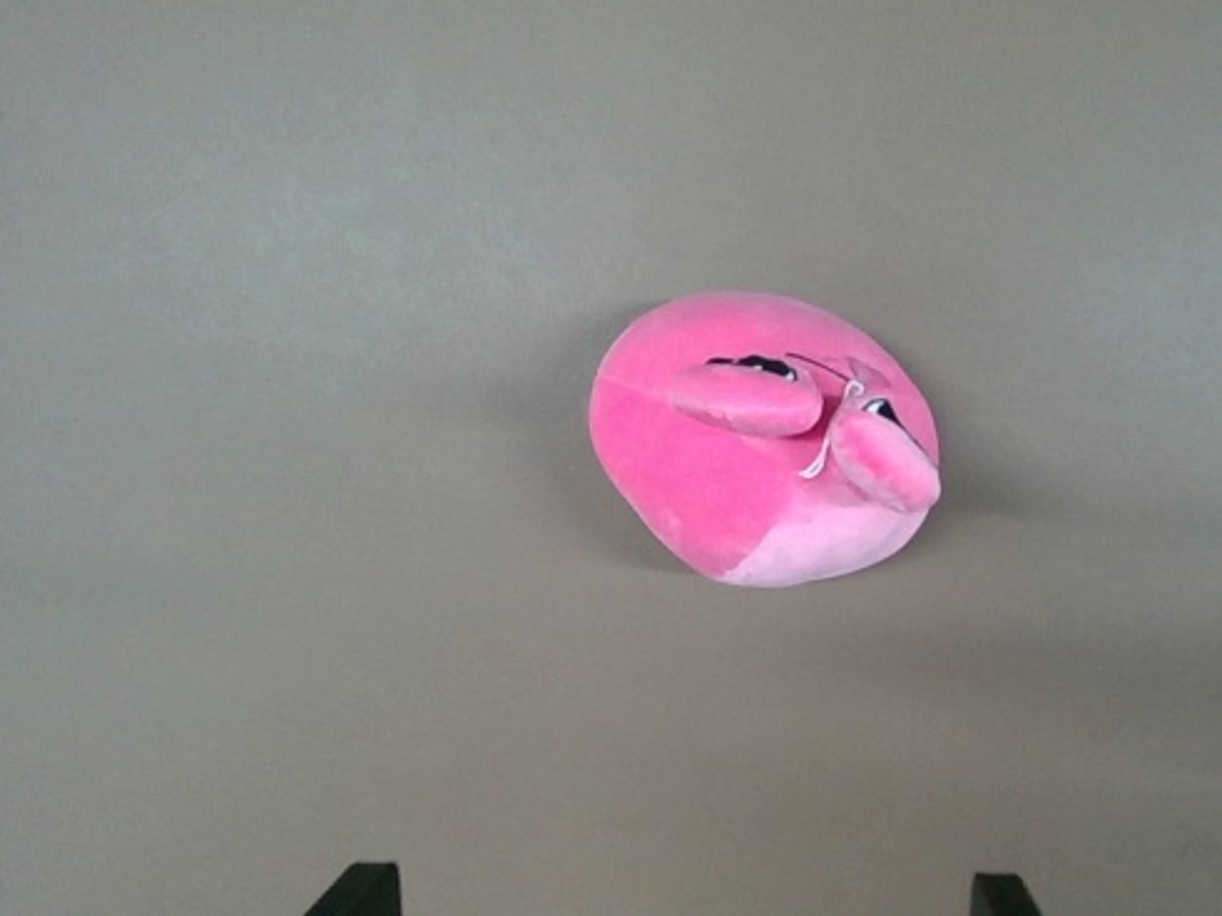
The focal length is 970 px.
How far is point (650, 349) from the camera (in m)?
0.476
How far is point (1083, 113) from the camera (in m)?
0.538
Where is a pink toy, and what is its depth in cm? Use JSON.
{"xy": [765, 441], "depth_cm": 43.0}
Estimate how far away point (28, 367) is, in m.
0.564
